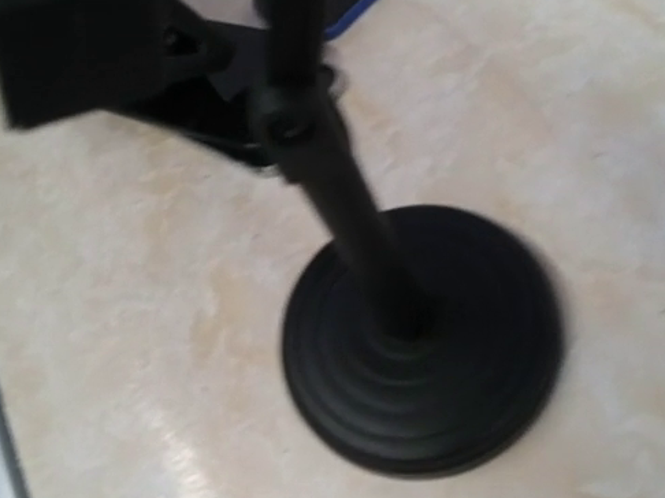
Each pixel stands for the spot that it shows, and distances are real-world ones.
Can you measure the point at (x=257, y=445) to the point at (x=327, y=375)?

44 mm

Camera-to-point at (x=80, y=304) range?

340 mm

Next: depth of the point at (x=32, y=441) minus depth of the point at (x=427, y=441).

69 mm

From the viewpoint of this shot, is the point at (x=257, y=445) under 100 mm away? Return a boolean.

false

Can you tell how much farther the camera is from the point at (x=431, y=8) than from the point at (x=329, y=428)?

112 mm

